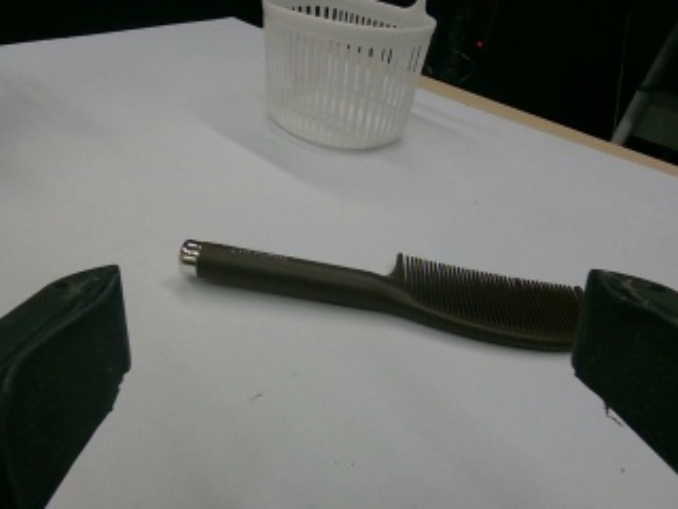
Report the depth value at the spot at [204, 242]. In inches, please. -> 9.1 inches.
camera to the spot at [242, 196] distance pls
In inches, please. -> 12.1 inches.
What's the distance from my viewpoint to the spot at [162, 387]? In inches, please. -> 7.4 inches.
How far does the spot at [373, 440] lie from the point of view of this shot? In inches, please. -> 7.2 inches.
How far apart are the spot at [204, 242] and the spot at [373, 440] in real space, point to point? In inches, please. -> 4.9 inches.
The spot at [172, 92] — depth? In inches, please. -> 17.2 inches.
depth check: the spot at [376, 484] vs the spot at [560, 257], which is farther -> The spot at [560, 257].
